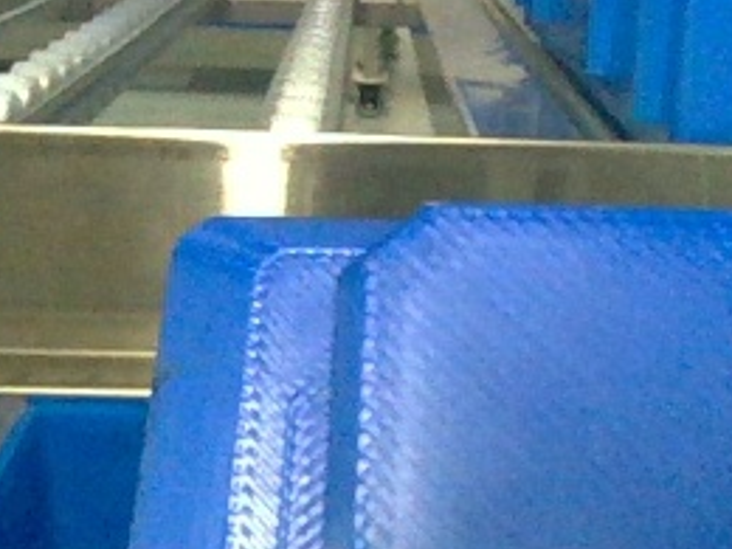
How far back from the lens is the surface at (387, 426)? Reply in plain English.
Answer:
That's 6.0 centimeters.
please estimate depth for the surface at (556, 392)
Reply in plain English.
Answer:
6.2 centimeters or so.
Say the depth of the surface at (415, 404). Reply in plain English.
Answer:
Around 6.1 centimeters.
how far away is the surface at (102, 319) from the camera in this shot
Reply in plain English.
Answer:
Close to 39.9 centimeters.
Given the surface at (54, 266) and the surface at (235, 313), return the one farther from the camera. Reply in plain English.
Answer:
The surface at (54, 266), it's more distant.
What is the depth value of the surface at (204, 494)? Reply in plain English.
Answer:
It's about 6.4 centimeters away.
